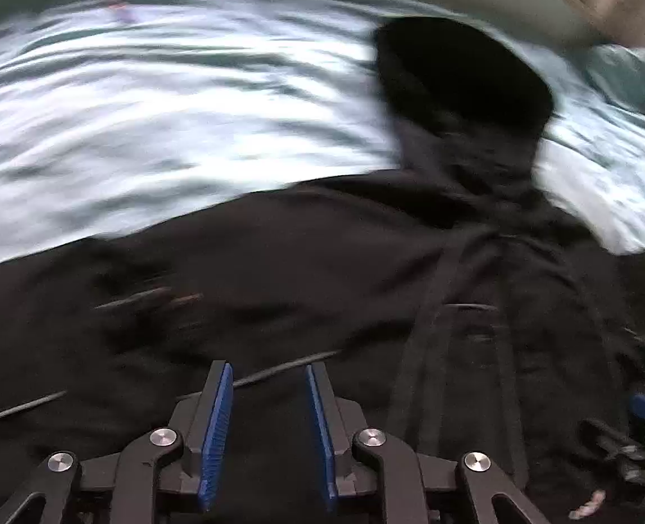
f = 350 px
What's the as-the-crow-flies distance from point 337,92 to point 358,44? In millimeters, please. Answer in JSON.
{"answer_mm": 143}
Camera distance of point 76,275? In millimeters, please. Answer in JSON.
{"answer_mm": 182}
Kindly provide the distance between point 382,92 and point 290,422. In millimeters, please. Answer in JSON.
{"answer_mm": 356}
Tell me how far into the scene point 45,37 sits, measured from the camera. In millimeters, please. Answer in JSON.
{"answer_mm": 291}
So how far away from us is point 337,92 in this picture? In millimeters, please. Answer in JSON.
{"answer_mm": 363}
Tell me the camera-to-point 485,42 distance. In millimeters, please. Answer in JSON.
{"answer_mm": 328}
